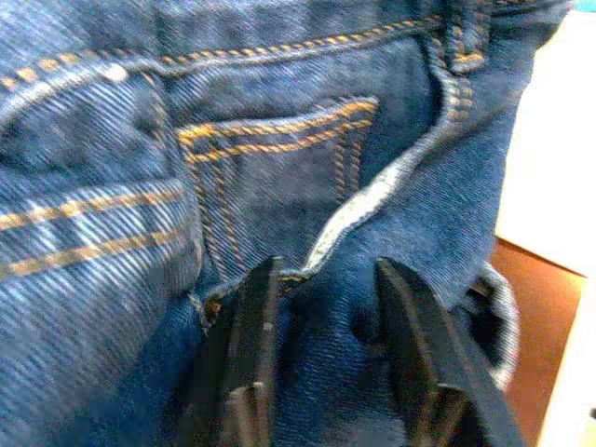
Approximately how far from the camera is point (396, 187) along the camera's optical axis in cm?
12.4

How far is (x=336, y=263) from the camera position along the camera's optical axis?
0.383ft

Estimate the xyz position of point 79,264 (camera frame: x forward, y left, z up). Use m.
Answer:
(0.065, 0.038, -0.008)

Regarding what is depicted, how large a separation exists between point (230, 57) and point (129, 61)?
2.8 cm

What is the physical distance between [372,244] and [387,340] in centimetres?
3.3

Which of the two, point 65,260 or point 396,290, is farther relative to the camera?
point 396,290

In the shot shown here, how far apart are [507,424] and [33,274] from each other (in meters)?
0.082

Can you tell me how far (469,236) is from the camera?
0.123 meters

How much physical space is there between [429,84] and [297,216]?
0.201 feet

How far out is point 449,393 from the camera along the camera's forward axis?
2.55 inches

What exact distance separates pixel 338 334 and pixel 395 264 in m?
0.024

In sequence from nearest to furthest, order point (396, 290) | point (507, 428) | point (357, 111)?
1. point (507, 428)
2. point (396, 290)
3. point (357, 111)

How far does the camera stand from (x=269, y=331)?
0.075 metres

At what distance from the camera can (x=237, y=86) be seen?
0.100 metres

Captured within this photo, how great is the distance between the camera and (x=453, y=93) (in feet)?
0.397

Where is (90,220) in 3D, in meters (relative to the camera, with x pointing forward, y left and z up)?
(0.068, 0.037, 0.000)

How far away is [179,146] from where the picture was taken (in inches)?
3.74

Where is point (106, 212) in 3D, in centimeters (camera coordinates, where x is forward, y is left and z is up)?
(7.0, 3.6, 0.1)

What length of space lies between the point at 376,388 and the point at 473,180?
7.6cm

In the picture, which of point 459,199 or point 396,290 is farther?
point 459,199

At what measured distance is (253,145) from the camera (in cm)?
10.8

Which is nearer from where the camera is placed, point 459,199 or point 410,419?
point 410,419

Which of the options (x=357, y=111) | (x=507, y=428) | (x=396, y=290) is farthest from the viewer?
(x=357, y=111)
